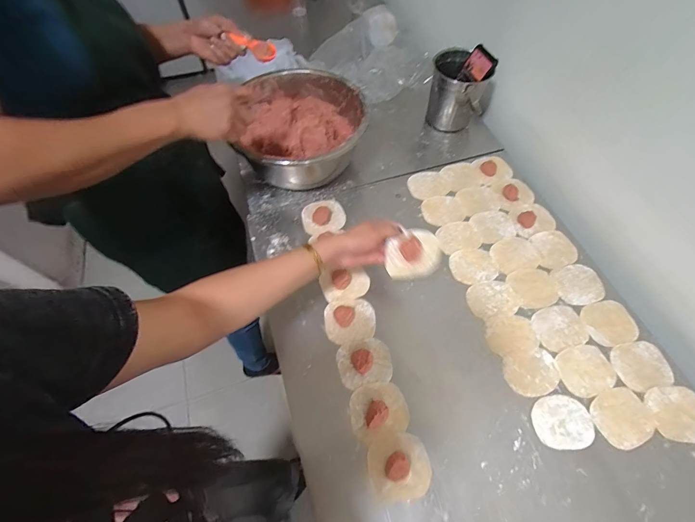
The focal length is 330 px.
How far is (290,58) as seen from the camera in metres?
0.844

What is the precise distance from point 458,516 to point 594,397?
0.274 m

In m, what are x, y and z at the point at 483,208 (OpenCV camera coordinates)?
(0.280, -0.108, 0.682)

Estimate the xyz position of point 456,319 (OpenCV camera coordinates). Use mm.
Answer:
(186, 100, 569)

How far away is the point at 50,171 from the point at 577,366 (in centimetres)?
76.0

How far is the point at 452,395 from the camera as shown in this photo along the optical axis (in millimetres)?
516

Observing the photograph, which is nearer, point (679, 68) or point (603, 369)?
point (603, 369)

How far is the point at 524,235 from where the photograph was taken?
25.49 inches

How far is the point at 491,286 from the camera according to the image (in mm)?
599

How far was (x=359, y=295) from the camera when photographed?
0.591 m

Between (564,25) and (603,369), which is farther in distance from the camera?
(564,25)

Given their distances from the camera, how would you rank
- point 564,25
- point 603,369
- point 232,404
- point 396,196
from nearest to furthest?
1. point 603,369
2. point 396,196
3. point 564,25
4. point 232,404

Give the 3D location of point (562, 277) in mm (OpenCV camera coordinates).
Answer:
(394, 30, 607)

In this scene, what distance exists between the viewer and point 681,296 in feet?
2.261

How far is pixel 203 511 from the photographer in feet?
0.685

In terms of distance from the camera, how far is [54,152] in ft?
1.196

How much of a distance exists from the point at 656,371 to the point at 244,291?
2.111ft

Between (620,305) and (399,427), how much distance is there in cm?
44.6

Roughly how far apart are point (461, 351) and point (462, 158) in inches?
17.33

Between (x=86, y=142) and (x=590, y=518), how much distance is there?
784mm

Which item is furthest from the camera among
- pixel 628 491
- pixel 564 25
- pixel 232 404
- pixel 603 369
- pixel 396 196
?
pixel 232 404

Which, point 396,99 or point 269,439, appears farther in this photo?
point 269,439

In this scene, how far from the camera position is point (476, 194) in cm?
70.0
